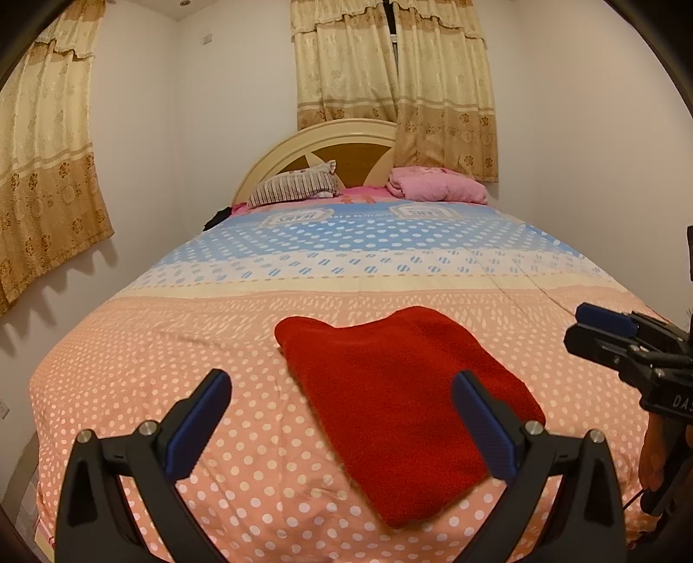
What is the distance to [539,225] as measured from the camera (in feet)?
5.833

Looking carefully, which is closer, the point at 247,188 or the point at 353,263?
the point at 353,263

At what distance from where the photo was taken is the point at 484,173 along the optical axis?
1634 mm

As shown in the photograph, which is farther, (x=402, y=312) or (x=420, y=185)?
(x=420, y=185)

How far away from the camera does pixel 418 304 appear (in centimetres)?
44.7

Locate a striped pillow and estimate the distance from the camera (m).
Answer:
[294, 190], 1.586 m

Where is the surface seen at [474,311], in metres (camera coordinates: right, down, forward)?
(0.234, 0.029, 0.411)

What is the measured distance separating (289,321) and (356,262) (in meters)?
0.310

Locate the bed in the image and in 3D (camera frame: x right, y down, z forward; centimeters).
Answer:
(208, 346), at (-20.7, 8.3, 37.8)

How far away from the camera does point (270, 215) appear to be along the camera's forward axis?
4.203 feet

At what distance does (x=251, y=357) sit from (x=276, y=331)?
0.056m

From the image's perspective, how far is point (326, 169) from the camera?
1.697 meters

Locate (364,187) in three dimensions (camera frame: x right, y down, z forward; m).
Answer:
(0.186, -0.759, 1.761)

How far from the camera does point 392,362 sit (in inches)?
9.74

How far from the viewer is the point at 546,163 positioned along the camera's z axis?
4.953 feet

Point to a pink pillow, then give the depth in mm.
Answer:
(433, 186), 1324 mm

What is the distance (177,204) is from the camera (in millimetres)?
1852

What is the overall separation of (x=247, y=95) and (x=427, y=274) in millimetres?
2033

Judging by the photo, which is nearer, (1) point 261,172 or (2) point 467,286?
(2) point 467,286

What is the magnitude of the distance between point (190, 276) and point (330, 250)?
0.393 meters

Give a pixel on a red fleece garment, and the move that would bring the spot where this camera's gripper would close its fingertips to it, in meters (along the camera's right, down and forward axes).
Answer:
[402,398], offset (0.057, 0.057, 0.086)
